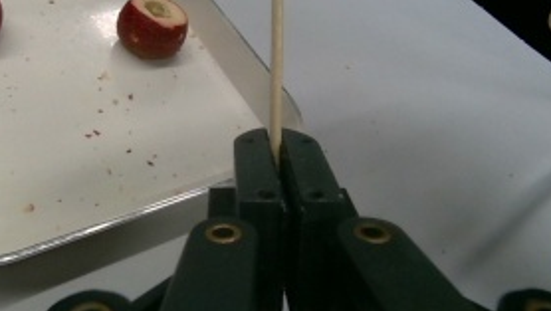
Range to the point at 64,26, in centimeters? Just the number.
18.2
Tell me the distance between the camera and the point at 431,191. Give it in centimeters. Just the number.
22.3
Say the depth of the point at 353,82. Give it in centimeters. Just the number.
25.9
Is it the point at 82,40 or the point at 496,232 that's closer to the camera?
point at 82,40
From the camera's point of view, is the point at 111,205 or the point at 450,230 farther away?
point at 450,230
Give the 3D distance separating the point at 431,191 and the point at 111,205. Give it in centimeters. Just the number.
15.5
